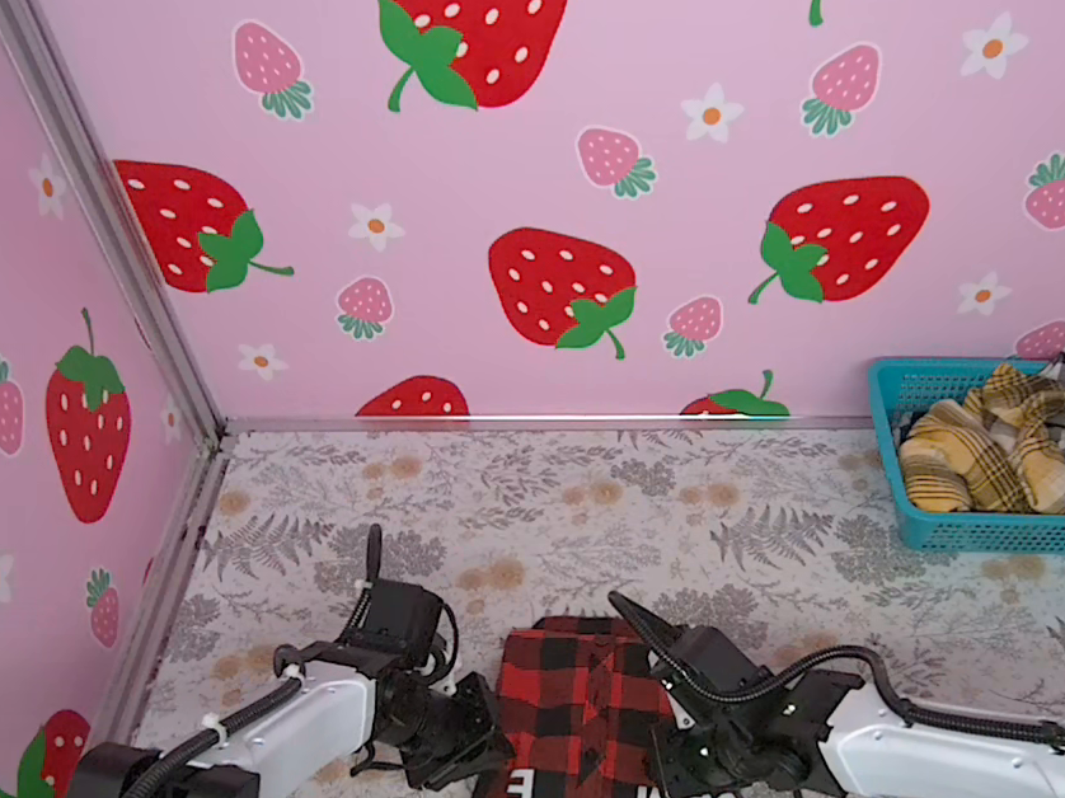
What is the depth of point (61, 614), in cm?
99.0
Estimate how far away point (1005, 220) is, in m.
1.052
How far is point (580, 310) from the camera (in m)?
1.143
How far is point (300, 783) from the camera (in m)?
0.580
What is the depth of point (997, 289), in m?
1.121
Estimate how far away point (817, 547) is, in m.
1.113
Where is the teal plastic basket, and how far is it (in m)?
(985, 458), 1.058 m
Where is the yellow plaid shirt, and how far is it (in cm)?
(997, 450), 105.9 cm
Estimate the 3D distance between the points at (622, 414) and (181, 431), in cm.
58.3
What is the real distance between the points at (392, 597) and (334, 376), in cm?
54.1
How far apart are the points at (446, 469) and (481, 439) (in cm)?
6.5
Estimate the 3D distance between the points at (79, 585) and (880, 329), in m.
0.973
